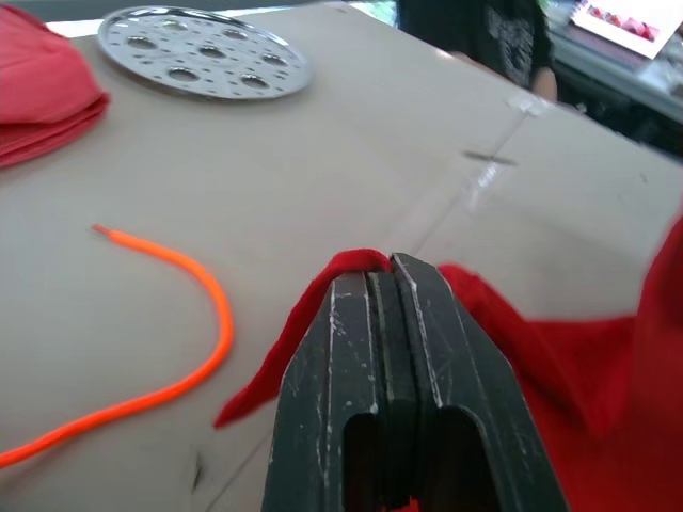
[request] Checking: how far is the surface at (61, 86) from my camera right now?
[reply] The surface at (61, 86) sits 29.2 centimeters from the camera.
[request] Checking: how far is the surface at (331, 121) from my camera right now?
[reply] The surface at (331, 121) sits 41.5 centimeters from the camera.
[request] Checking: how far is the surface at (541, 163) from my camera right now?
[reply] The surface at (541, 163) sits 45.2 centimeters from the camera.
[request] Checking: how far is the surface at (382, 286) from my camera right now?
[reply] The surface at (382, 286) sits 7.9 centimeters from the camera.
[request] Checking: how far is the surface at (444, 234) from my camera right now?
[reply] The surface at (444, 234) sits 32.2 centimeters from the camera.
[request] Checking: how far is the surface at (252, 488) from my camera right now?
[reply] The surface at (252, 488) sits 16.8 centimeters from the camera.
